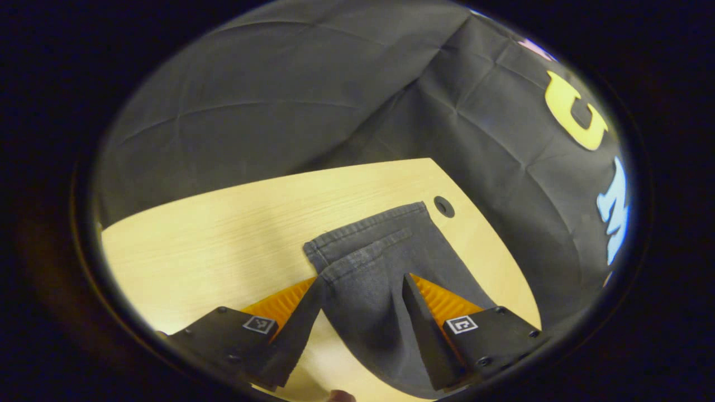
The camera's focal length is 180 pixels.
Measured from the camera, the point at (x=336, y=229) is 7.7 inches away.
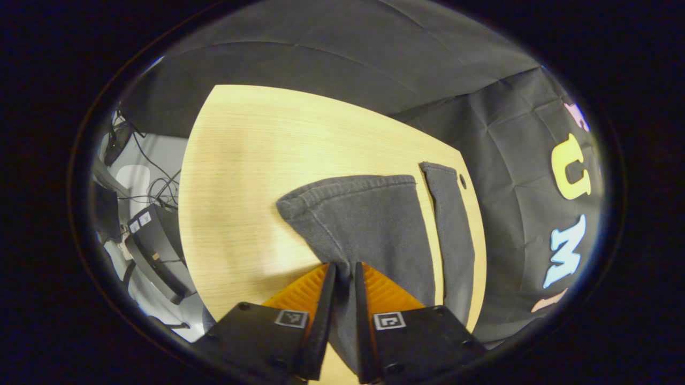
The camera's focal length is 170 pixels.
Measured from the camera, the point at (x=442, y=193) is 13.3 inches away.
